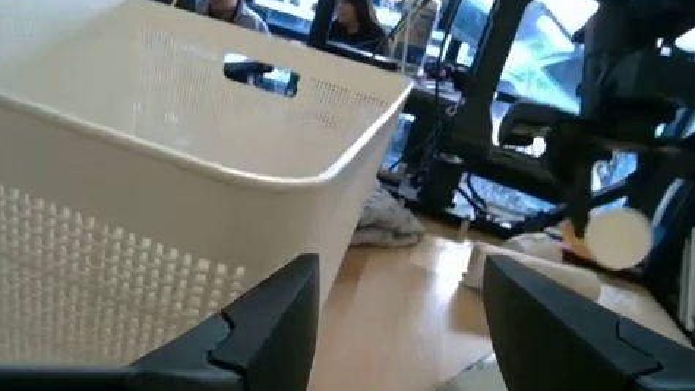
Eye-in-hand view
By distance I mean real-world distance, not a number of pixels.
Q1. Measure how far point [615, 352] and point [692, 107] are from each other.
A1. Close to 37.6 centimetres.

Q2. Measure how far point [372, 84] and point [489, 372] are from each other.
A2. Close to 27.2 centimetres.

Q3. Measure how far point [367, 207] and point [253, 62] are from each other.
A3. Close to 22.6 centimetres.

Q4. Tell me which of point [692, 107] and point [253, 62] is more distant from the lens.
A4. That would be point [253, 62].

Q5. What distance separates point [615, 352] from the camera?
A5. It's 6.2 centimetres away.

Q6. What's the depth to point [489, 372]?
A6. Around 35.8 centimetres.

